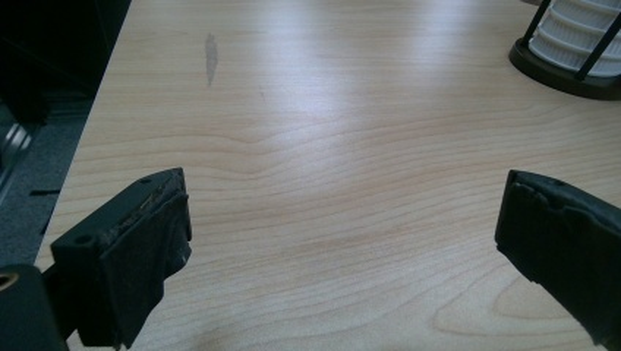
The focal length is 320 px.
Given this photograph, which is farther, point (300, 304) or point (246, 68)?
point (246, 68)

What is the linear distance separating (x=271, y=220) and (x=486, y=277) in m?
0.098

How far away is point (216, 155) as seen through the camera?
0.175 meters

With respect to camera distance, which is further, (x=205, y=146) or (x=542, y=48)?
(x=542, y=48)

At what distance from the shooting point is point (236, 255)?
134mm

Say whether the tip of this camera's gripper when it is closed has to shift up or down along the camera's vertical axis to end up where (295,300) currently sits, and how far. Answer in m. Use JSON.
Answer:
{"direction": "down", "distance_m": 0.041}

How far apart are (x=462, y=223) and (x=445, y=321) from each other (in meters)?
0.053

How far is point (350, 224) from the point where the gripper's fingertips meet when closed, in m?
0.041

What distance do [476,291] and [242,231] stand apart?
103mm

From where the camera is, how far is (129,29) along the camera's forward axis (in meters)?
0.277

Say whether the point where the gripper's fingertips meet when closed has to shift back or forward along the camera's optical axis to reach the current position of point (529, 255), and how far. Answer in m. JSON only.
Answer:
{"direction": "back", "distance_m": 0.037}

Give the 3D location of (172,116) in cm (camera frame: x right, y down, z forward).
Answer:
(-8.6, -3.7, 19.6)

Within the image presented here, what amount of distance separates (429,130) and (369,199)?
8.0 cm

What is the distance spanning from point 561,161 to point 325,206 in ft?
0.523

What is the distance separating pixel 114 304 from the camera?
0.198 feet

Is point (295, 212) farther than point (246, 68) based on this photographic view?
No

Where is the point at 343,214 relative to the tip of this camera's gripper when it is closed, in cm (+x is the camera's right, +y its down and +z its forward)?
(0.6, 1.1, 4.1)

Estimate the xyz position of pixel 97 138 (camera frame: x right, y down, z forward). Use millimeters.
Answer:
(-119, -21, 176)

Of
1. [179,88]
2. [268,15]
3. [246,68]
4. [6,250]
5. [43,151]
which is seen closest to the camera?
[179,88]

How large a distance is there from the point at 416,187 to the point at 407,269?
52 millimetres

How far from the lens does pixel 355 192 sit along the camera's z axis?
16.5 centimetres

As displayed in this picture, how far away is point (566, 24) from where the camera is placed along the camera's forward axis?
26.2 centimetres

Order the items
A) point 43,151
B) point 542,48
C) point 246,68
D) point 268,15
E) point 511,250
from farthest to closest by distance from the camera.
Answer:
point 43,151, point 268,15, point 542,48, point 246,68, point 511,250

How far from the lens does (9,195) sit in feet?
3.098

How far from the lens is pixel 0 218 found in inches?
34.99

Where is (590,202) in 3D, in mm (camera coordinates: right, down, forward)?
(58, 6, 65)

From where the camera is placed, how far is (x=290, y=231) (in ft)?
0.473
